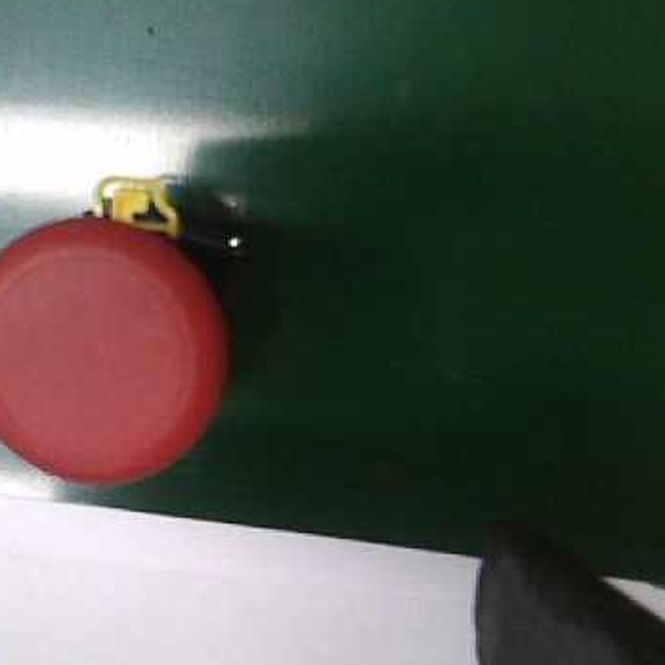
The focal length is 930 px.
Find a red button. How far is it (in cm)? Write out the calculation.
Location: (96, 350)
Edges: (94, 218), (94, 482)
Size in pixels = 482 - 218 = 264 px
Actual size ≈ 3.8 cm
Distance = focal length × actual size / size in pixels = 930 × 3.8 / 264 = 13.4 cm
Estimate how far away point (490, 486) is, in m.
0.198
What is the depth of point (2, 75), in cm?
19.4
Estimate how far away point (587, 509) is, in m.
0.197
